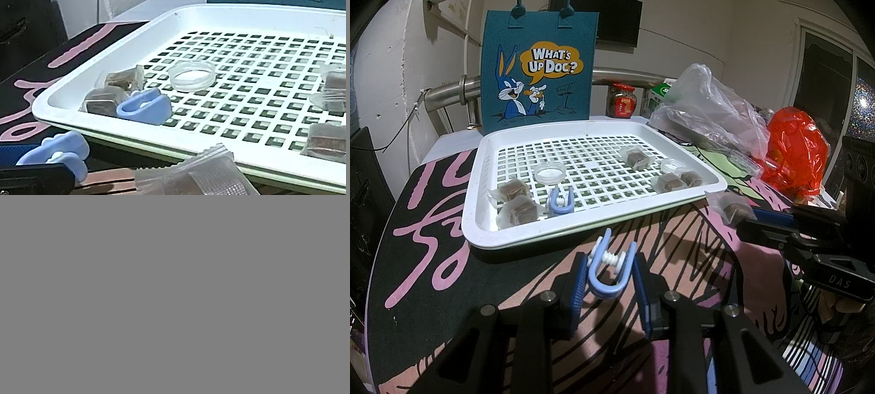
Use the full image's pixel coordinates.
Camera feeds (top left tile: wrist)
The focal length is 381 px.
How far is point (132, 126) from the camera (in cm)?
23.1
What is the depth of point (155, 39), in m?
0.403
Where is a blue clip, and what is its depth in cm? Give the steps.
Location: (144, 105)
Endpoints: (122, 102), (172, 108)
Apparent span = sqrt((172 - 122)^2 + (108 - 102)^2) = 50 px
Actual span: about 3.6 cm
Depth = focal length * actual span / apparent span = 381 * 3.6 / 50 = 27.4 cm
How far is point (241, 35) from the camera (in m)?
0.409
